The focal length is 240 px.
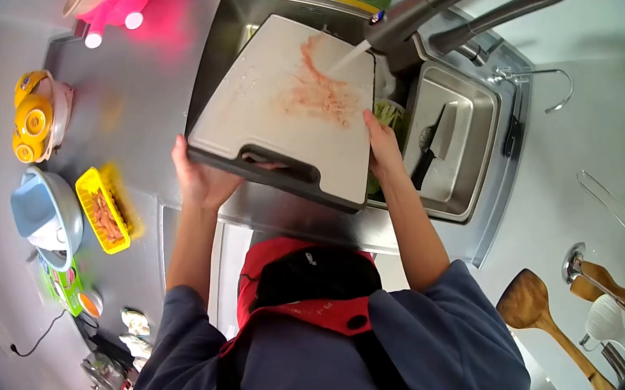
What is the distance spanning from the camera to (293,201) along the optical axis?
580 mm

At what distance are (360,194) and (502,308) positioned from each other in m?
0.326

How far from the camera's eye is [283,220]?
0.581 meters

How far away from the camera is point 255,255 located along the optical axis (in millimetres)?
643

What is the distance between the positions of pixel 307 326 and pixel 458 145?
60.6 centimetres

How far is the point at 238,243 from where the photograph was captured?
1.417 m

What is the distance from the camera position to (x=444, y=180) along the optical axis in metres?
0.613

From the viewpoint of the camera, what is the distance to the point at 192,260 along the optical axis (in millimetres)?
336

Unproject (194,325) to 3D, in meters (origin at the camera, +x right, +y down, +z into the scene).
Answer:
(-0.162, 0.185, 0.275)

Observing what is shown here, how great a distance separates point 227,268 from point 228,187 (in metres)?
1.273

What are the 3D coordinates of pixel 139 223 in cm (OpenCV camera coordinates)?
(-43.7, 8.0, 50.5)

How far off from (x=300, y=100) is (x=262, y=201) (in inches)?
10.48

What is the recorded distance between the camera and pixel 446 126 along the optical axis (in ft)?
1.876

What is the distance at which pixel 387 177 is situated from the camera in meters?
0.374

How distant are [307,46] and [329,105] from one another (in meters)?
0.156

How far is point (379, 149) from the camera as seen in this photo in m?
0.372

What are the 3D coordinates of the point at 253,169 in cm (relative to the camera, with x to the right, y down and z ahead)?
(-7.9, -3.4, 31.5)

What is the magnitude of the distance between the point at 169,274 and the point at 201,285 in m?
0.058
